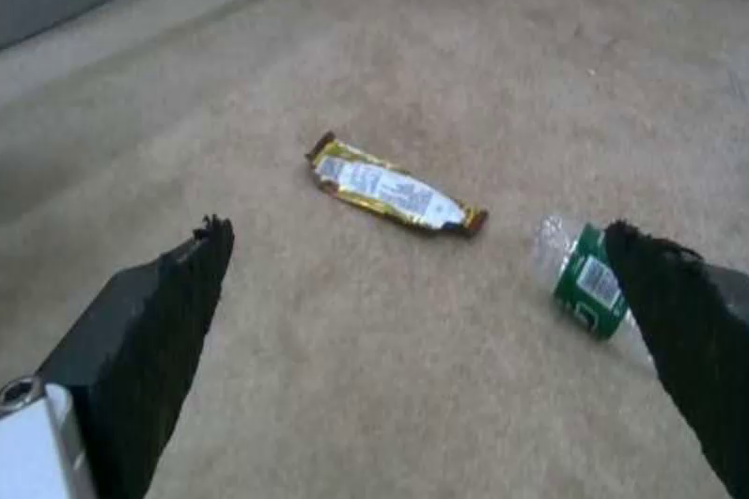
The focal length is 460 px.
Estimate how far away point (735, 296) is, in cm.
8.7
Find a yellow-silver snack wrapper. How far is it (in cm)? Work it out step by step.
Location: (393, 194)
Endpoints: (309, 153), (473, 235)
Apparent size = sqrt((473 - 309)^2 + (235 - 153)^2) = 183 px
True size: about 20.5 cm
Distance = focal length * true size / apparent size = 460 * 20.5 / 183 = 51.5 cm
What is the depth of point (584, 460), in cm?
33.9
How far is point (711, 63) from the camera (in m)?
0.73
